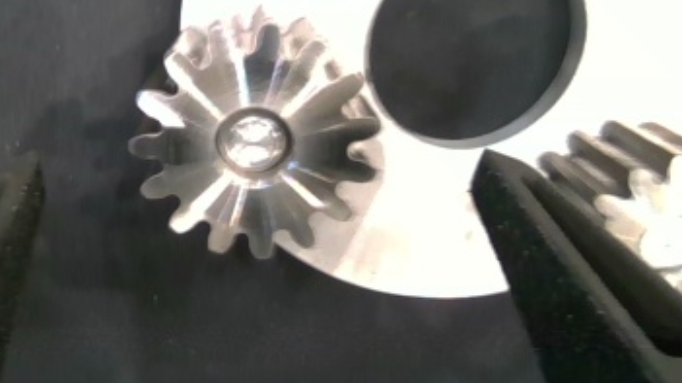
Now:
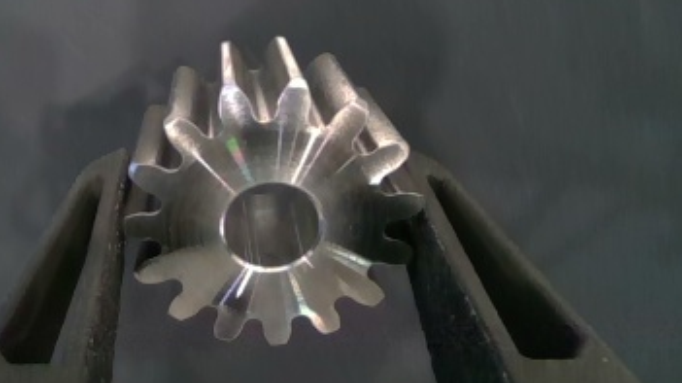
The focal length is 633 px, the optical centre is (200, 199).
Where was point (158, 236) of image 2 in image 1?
on the gripper
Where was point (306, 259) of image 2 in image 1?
moved
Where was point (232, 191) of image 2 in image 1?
moved
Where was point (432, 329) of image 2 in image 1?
on the gripper
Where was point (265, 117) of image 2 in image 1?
moved
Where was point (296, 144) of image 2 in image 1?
moved
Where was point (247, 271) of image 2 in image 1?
moved
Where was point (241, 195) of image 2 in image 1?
moved
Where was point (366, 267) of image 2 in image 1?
on the gripper
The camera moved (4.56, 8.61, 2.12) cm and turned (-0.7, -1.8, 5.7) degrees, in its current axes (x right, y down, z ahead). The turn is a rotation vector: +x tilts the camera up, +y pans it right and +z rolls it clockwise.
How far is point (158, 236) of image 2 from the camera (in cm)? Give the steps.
Same point in image 1: it moves with the camera, so can't triangulate
Depth ≈ 10.7 cm
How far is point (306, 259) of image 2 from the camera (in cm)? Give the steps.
Same point in image 1: it moved, so can't triangulate
Depth ≈ 10.7 cm
